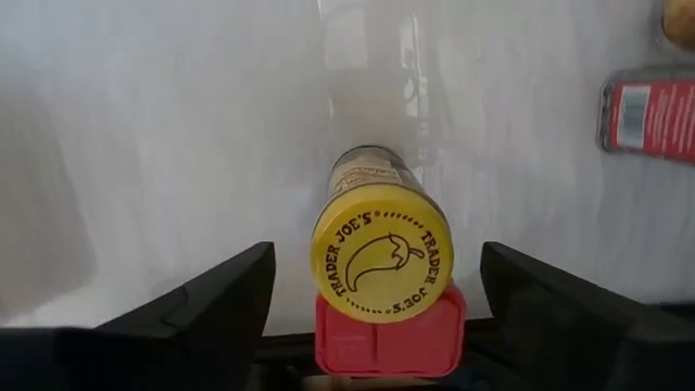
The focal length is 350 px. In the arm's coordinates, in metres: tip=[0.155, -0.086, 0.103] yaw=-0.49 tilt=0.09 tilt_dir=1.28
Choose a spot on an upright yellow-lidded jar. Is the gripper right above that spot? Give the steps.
Upright yellow-lidded jar: pixel (382, 261)
Going straight down, the gripper lands at: (382, 260)
Gap right in the picture ≈ 0.000 m
Gap up in the picture ≈ 0.000 m
Picture right, in the arm's axes = (cos(yaw), sin(yaw)) = (cos(-0.49), sin(-0.49)) = (0.882, -0.471)
Picture up, in the arm's axes = (-sin(yaw), cos(yaw)) = (0.471, 0.882)
Move = gap right × picture right + gap up × picture up = 0.000 × (0.882, -0.471) + 0.000 × (0.471, 0.882) = (0.000, 0.000) m
Target = tip + move = (0.155, -0.086) + (0.000, 0.000) = (0.155, -0.086) m
Distance to move = √(0.000² + 0.000²) = 0.000 m
Lined up (within 0.02 m)? 0.000 < 0.02, so yes
